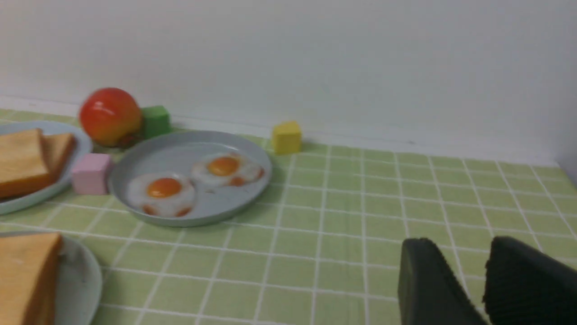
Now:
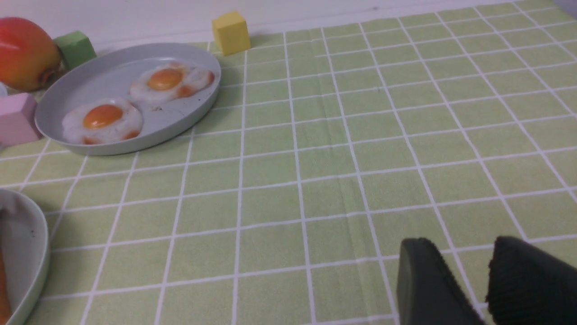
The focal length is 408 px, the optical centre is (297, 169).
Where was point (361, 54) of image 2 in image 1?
[390, 182]
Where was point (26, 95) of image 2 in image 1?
[107, 157]
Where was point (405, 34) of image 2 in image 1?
[432, 174]
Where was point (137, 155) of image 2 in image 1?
[184, 230]
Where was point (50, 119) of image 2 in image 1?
[120, 180]
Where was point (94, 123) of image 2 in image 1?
[156, 192]
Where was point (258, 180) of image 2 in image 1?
[280, 281]
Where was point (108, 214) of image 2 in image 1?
[149, 280]
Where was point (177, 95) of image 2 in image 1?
[229, 183]
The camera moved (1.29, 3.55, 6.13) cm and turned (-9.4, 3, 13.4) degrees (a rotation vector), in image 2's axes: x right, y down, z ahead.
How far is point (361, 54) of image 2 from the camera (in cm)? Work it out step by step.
Match in image 1: (390, 182)
Lens distortion: small
With the camera's turn undone = (390, 182) rotated by (9.4, -3, -13.4) degrees = (362, 96)
Shift in y = 96 − 54 = 42 px
Pixels from centre = 96 − 169 = -73 px
Depth = (focal length × move down − pixels from centre × move ahead) / shift = (408 × 3.55 − (-73) × 6.13) / 42 = (1448.4 − (-447.49)) / 42 = 1895.89 / 42 = 45.1 cm
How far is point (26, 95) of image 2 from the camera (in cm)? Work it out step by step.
Match in image 1: (107, 157)
Lens distortion: small
With the camera's turn undone = (107, 157) rotated by (9.4, -3, -13.4) degrees = (73, 137)
Shift in x = 73 − 26 = 47 px
Pixels from centre = 73 − 297 = -224 px
Depth = (focal length × move right − pixels from centre × move ahead) / shift = (408 × 1.29 − (-224) × 6.13) / 47 = (526.32 − (-1373.12)) / 47 = 1899.44 / 47 = 40.4 cm
